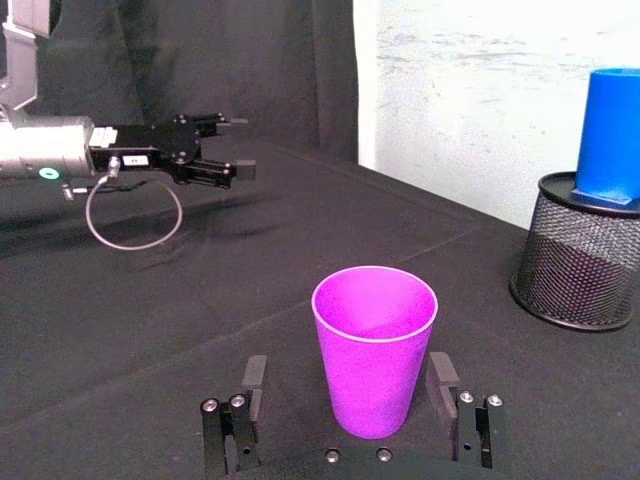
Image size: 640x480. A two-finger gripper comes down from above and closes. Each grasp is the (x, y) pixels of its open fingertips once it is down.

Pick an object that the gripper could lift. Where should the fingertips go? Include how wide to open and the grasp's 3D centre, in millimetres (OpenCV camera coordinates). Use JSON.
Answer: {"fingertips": [[295, 334], [451, 346]], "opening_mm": 85, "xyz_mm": [28, 55, 215]}

